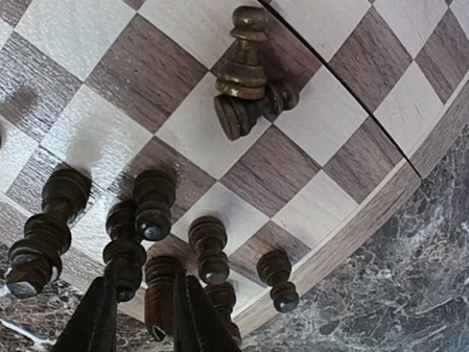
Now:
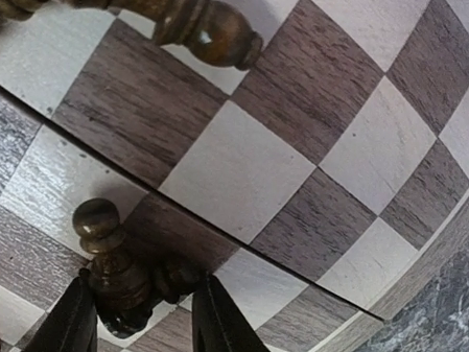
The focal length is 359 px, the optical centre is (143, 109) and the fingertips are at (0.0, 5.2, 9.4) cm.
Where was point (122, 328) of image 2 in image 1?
[236, 126]
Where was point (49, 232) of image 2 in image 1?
[178, 38]
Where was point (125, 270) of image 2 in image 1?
[254, 65]
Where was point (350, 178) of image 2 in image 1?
[393, 20]
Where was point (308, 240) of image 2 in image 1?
[368, 68]
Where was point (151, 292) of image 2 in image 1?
[264, 90]
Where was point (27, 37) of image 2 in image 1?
out of view
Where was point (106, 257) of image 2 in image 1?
[247, 47]
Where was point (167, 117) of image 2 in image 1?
out of view
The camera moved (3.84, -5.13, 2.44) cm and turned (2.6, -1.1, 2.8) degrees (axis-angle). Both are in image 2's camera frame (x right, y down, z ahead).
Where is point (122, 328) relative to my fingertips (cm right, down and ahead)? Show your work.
Match in image 1: (236, 126)
Lens distortion: too large to triangulate
Estimated depth ~ 8.3 cm
Right of the camera ~ -0.6 cm
Down from the camera ~ 5.8 cm
From the fingertips = (right, down, depth) - fingertips = (-0.6, 5.8, 8.3) - (0.0, 5.2, 9.4) = (-0.6, 0.6, -1.1) cm
Between the fingers? yes
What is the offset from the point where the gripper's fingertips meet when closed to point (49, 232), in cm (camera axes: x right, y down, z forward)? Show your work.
Match in image 1: (178, 38)
Lens distortion: large, but it mostly cancels out here
With the camera's turn undone = (178, 38) rotated by (-2.6, 1.1, -2.8) degrees = (182, 53)
Disparity in y = 53 - 232 = -179 px
Pixels from centre = 53 - 109 = -56 px
Depth = (focal length * move down - pixels from centre * move ahead) / disparity = (359 * (-5.13) - (-56) * 2.44) / (-179) = (-1841.67 - (-136.64)) / (-179) = -1705.03 / (-179) = 9.5 cm
Right of the camera ~ -2.7 cm
Down from the camera ~ 3.5 cm
From the fingertips = (right, down, depth) - fingertips = (-2.7, 3.5, 9.5) - (0.0, 5.2, 9.4) = (-2.7, -1.7, 0.1) cm
Between the fingers? maybe
